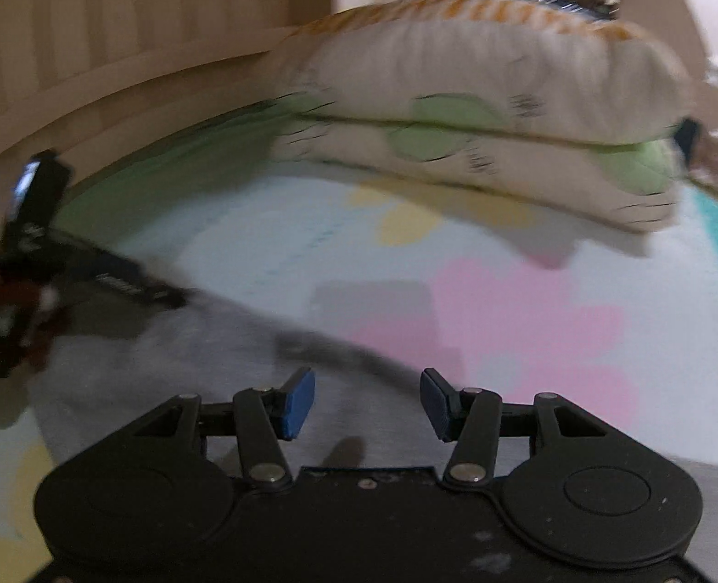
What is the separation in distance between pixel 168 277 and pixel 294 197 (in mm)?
180

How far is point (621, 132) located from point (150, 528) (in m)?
0.437

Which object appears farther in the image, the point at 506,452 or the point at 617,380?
the point at 617,380

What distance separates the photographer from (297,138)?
0.503 metres

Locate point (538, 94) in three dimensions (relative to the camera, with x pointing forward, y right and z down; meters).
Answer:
(0.278, 0.185, -0.207)

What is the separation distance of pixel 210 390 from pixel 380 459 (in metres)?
0.116

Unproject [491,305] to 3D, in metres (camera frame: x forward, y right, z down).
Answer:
(0.254, 0.104, 0.011)

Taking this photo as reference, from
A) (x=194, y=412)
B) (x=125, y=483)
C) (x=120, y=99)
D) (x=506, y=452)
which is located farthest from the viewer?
(x=120, y=99)

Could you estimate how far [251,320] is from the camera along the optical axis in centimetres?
25.0

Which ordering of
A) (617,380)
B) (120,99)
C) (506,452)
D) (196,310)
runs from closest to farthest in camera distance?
(506,452) < (617,380) < (196,310) < (120,99)

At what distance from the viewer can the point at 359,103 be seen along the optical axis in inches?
16.10

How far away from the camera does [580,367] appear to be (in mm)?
204

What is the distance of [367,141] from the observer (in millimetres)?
444

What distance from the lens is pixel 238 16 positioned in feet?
2.155

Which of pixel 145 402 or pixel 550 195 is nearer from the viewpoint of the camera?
pixel 145 402

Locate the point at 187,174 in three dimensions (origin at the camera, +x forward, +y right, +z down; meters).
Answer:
(0.509, -0.296, -0.201)

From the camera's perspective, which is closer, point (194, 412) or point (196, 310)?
point (194, 412)

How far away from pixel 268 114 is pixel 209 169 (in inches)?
12.81

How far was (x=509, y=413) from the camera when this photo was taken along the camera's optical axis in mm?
81

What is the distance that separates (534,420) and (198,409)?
0.088 meters

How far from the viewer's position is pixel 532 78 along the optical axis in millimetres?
270

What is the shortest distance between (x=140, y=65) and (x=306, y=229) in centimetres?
62.9

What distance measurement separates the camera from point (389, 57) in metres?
0.340
